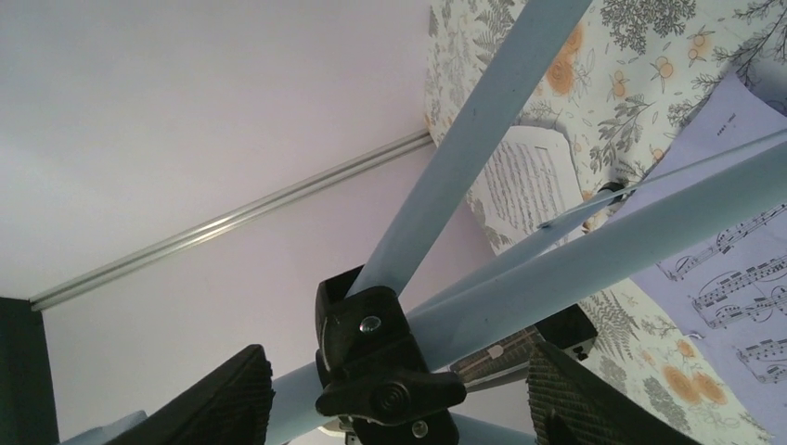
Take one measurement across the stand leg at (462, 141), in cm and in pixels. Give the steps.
Physical span ≈ 1.3 cm
Edge pixels: (447, 132), (487, 158)
Span in the image = √((487 - 447)² + (158 - 132)²) = 48 px
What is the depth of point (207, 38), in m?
0.486
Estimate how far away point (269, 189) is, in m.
0.877
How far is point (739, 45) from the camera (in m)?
0.223
